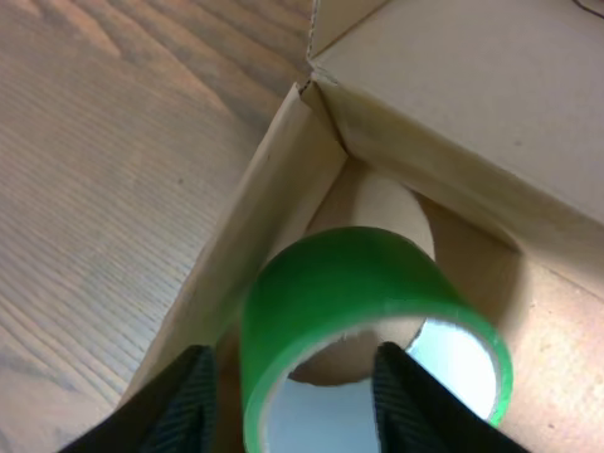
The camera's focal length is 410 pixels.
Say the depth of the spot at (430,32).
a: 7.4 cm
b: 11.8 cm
b: 11.8 cm
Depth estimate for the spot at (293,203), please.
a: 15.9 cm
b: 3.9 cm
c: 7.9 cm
a: 15.9 cm
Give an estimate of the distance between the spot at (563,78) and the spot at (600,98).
1.2 cm.
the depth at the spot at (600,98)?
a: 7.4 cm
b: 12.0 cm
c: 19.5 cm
b: 12.0 cm
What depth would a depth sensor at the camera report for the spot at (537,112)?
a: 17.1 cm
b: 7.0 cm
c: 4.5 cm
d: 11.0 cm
d: 11.0 cm
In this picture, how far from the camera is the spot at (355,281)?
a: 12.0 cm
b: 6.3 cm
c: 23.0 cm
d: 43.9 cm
a: 12.0 cm
